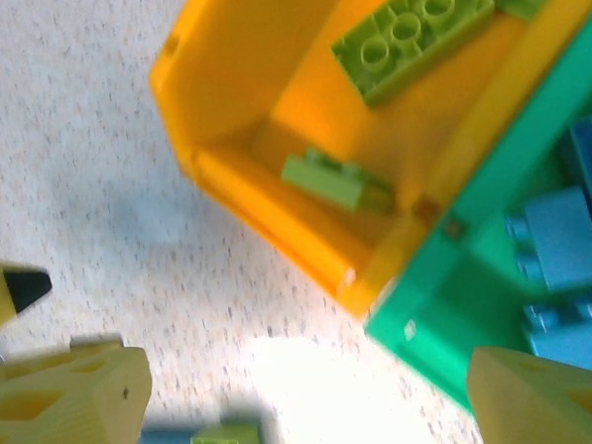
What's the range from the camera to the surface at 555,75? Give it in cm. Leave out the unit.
10
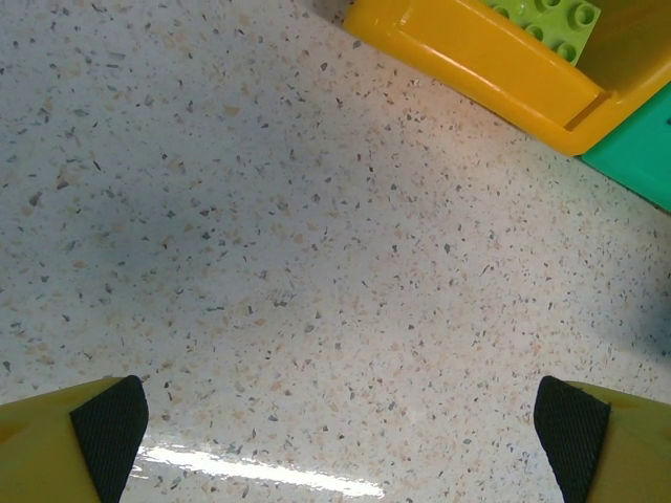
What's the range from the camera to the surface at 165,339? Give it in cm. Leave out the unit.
14
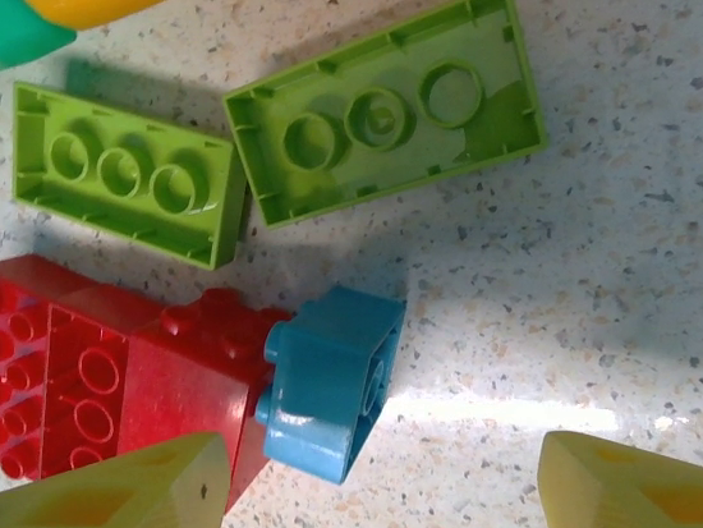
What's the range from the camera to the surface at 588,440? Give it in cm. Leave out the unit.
8
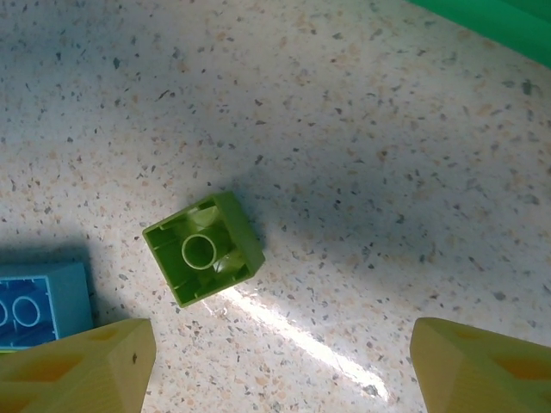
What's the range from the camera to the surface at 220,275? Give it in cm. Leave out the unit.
13
